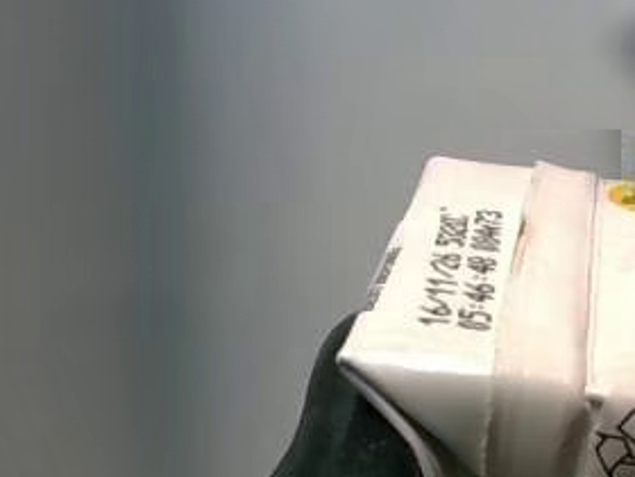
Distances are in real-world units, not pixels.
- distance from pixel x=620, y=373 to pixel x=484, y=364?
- roughly 1.0 cm
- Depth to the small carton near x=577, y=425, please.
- roughly 6.1 cm
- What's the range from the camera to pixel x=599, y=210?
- roughly 8.4 cm
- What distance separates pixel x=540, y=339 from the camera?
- roughly 6.5 cm
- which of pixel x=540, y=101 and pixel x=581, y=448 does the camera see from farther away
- pixel x=540, y=101
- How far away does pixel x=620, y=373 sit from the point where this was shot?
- roughly 6.2 cm
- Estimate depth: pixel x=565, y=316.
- roughly 6.7 cm
